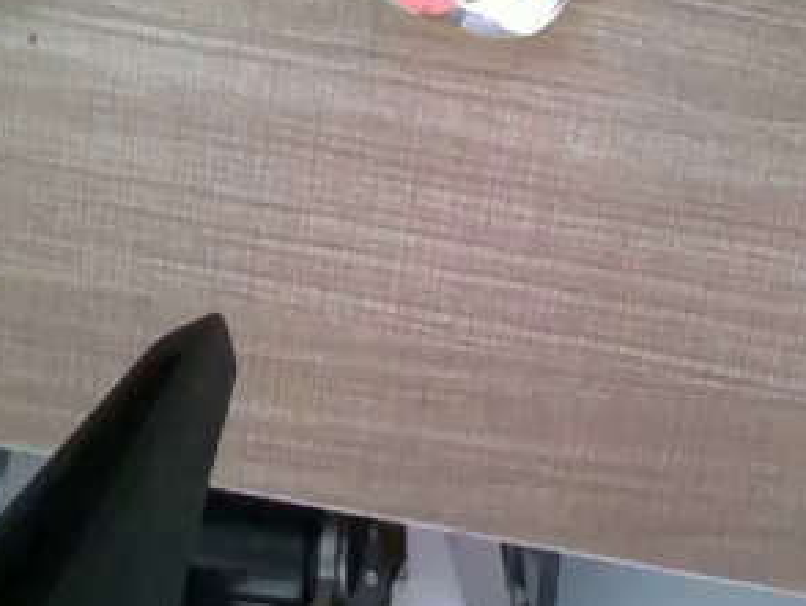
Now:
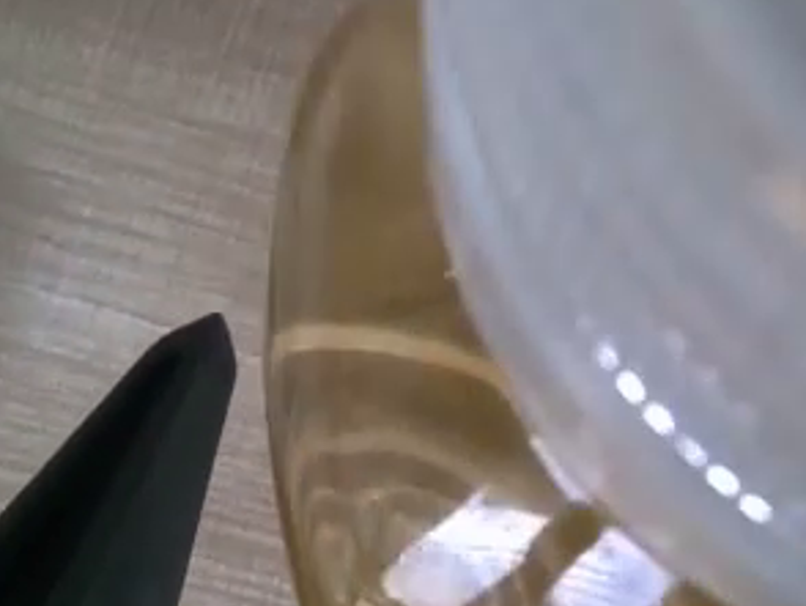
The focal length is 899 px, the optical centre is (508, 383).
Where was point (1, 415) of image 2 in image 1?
out of view
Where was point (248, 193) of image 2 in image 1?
out of view
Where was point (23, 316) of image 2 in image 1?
out of view
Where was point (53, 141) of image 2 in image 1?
out of view
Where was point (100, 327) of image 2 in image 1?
out of view
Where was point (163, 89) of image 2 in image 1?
out of view
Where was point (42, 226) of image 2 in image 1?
out of view
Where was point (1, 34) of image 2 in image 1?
out of view
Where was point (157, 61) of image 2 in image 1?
out of view
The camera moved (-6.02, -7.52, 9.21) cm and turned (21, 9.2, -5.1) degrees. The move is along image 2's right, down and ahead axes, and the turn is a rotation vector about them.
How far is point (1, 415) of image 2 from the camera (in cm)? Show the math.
In image 1: out of view, so can't triangulate
Depth ≈ 18.9 cm
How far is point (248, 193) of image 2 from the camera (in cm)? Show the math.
In image 1: out of view, so can't triangulate
Depth ≈ 20.5 cm
